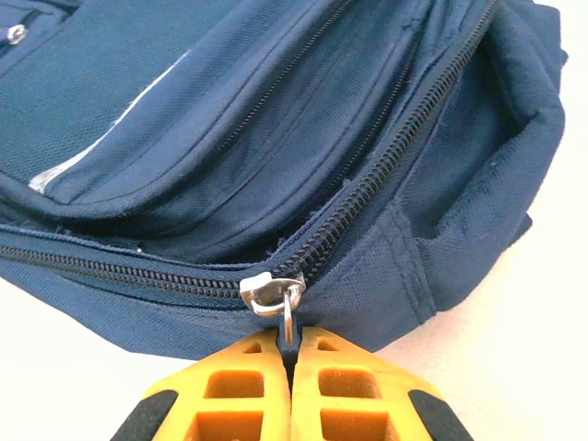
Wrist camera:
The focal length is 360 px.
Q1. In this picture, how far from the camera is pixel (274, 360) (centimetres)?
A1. Roughly 7 cm.

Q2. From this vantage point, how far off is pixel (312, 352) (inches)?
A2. The depth is 3 in.

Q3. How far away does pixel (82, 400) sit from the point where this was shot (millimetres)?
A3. Somewhere near 178 mm.

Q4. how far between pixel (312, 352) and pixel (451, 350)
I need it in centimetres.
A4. About 10 cm apart.

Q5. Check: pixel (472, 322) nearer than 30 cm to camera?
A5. Yes

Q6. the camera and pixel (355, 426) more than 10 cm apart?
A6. No

